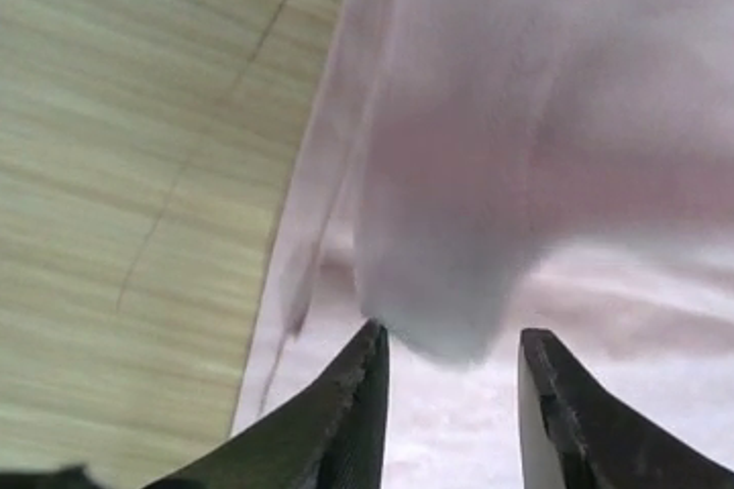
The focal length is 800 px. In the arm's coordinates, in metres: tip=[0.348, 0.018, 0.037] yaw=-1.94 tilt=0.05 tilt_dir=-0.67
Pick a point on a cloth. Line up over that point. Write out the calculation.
Cloth: pixel (726, 74)
Where the gripper would land: (458, 252)
Error right in the picture ~ 0.045 m
Error up in the picture ~ 0.043 m
Picture right, in the arm's axes = (cos(yaw), sin(yaw)) = (cos(-1.94), sin(-1.94)) = (-0.361, -0.933)
Picture up, in the arm's axes = (-sin(yaw), cos(yaw)) = (0.933, -0.361)
Move = error right * picture right + error up * picture up = 0.045 * (-0.361, -0.933) + 0.043 * (0.933, -0.361) = (0.024, -0.058) m
Goal = tip + move = (0.348, 0.018) + (0.024, -0.058) = (0.372, -0.040) m
Length of the move = sqrt(0.024**2 + (-0.058)**2) = 0.063 m
Already lined up (within 0.02 m)? 0.063 >= 0.02, so no
